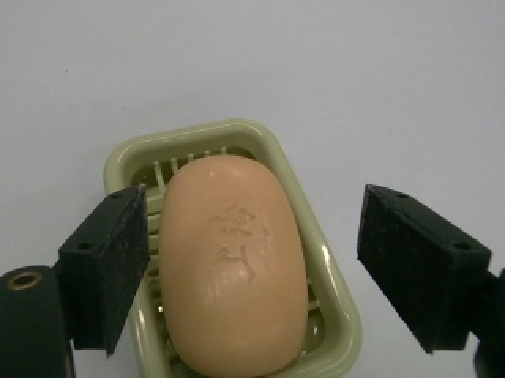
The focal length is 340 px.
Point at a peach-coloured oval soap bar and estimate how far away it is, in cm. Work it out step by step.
Location: (232, 271)
Edges: (159, 272), (301, 261)
Size in pixels = √((301 − 159)² + (272 − 261)²) = 142 px
Real size ≈ 5.4 cm
Distance from the camera = focal length × real size ÷ size in pixels = 340 × 5.4 ÷ 142 = 12.9 cm
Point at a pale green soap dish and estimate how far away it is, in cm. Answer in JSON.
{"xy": [144, 161], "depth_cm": 16.6}
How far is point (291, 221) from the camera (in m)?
0.140
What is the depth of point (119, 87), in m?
0.220
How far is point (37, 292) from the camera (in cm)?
6.2
